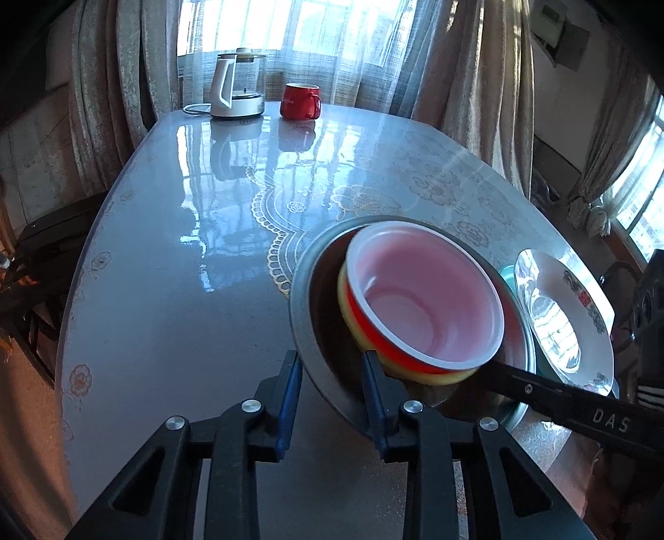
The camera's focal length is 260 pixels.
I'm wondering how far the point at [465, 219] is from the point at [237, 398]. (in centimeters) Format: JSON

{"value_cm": 37.3}

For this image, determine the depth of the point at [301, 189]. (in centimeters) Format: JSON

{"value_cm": 29.3}

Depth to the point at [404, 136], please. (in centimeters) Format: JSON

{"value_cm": 57.3}

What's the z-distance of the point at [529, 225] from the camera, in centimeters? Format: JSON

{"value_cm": 42.2}

